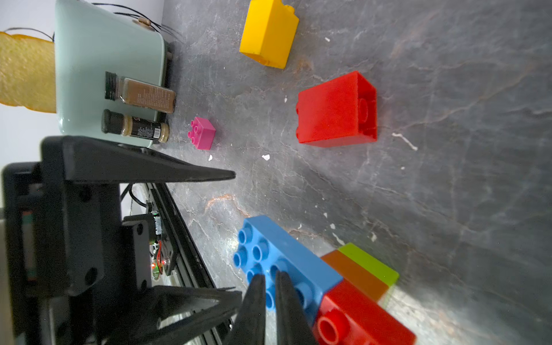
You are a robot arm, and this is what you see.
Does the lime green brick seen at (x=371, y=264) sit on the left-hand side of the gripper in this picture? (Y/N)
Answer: N
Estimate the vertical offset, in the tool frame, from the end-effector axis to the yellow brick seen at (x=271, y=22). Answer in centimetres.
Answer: The TCP, moving up or down in the gripper frame to center on the yellow brick seen at (x=271, y=22), needs to go 11.8 centimetres up.
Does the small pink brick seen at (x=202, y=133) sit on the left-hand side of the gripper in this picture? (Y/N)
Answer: Y
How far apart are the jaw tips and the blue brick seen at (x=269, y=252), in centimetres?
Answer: The blue brick seen at (x=269, y=252) is 1.6 centimetres away.
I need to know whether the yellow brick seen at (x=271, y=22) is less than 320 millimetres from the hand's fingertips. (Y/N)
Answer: Y
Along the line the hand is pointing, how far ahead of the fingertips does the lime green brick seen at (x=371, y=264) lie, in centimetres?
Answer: Looks like 1.8 centimetres.
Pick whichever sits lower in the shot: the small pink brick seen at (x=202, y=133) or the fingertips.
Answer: The fingertips are lower in the shot.
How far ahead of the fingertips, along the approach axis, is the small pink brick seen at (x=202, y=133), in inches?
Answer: 7.4 inches.
